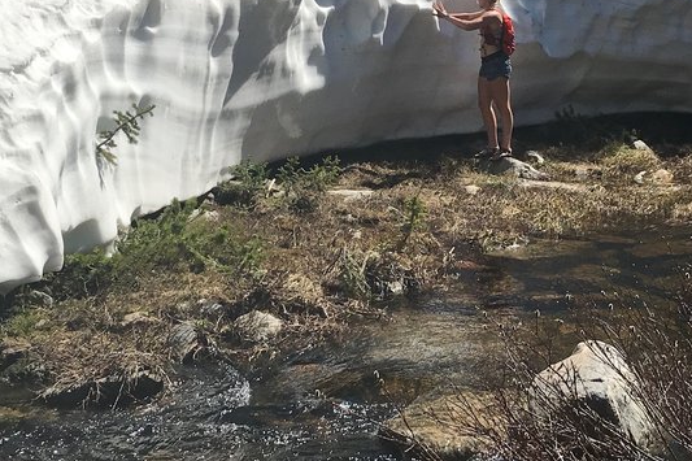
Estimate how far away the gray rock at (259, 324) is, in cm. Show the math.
Opposite edges: (234, 325), (284, 325)
Actual span ≈ 31.7 cm
Span in the image = 284 − 234 = 50 px
Focal length ≈ 1210 px
Depth = focal length × actual span / span in the image = 1210 × 31.7 / 50 = 767.1 cm
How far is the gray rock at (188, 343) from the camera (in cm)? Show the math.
Opposite edges: (178, 323), (193, 358)
Actual span ≈ 23.6 cm
Span in the image = √((193 − 178)² + (358 − 323)²) = 38 px
Depth = focal length × actual span / span in the image = 1210 × 23.6 / 38 = 751.5 cm
